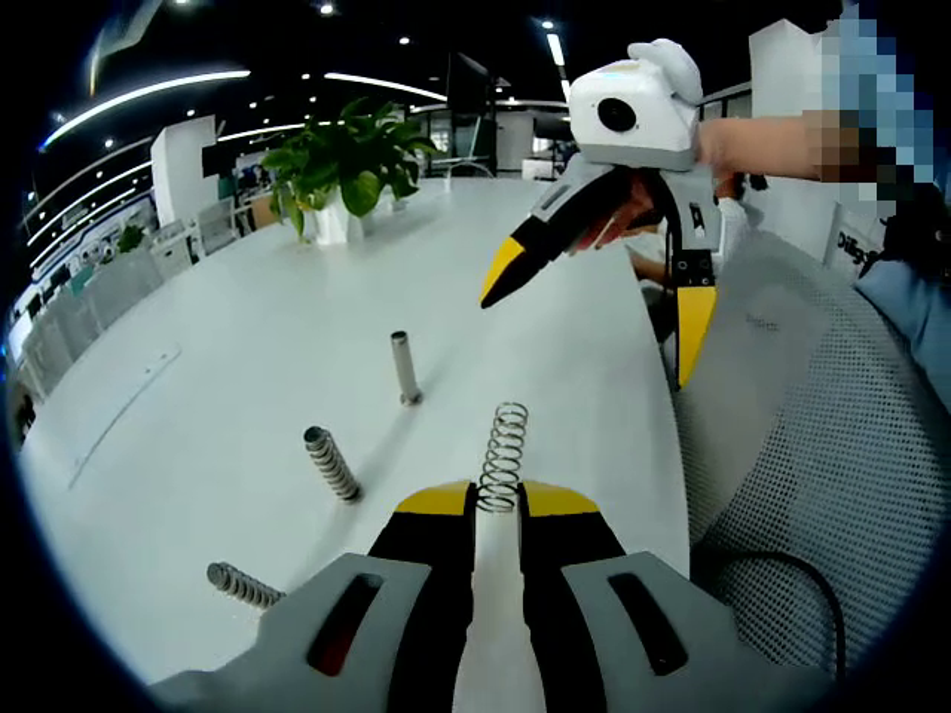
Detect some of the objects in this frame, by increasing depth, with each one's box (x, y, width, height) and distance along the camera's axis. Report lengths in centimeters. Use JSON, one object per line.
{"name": "green potted plant", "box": [262, 98, 173, 144], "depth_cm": 45.1}
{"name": "black monitor", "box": [533, 114, 41, 27], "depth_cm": 414.9}

